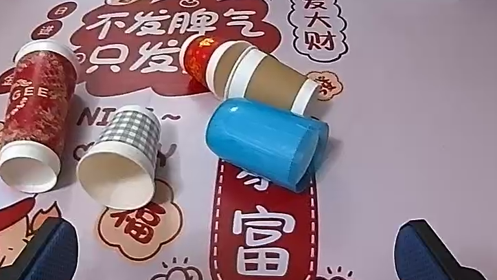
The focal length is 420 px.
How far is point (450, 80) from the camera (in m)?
0.50
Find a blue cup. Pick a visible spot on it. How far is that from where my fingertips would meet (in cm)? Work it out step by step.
Where the fingertips would meet: at (240, 228), depth ≈ 12.9 cm
Blue cup: at (276, 144), depth ≈ 36.4 cm
Forward = object depth - fingertip depth = 36.4 - 12.9 = 23.5 cm
Right of the fingertips ≈ 3.4 cm
Down from the fingertips ≈ -0.8 cm
Straight-line distance = sqrt(forward^2 + right^2 + down^2) = sqrt(23.5^2 + 3.4^2 + (-0.8)^2) = 23.8 cm
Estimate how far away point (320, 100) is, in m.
0.48
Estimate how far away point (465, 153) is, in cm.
41.2
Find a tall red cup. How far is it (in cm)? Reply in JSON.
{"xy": [44, 79], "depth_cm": 42.5}
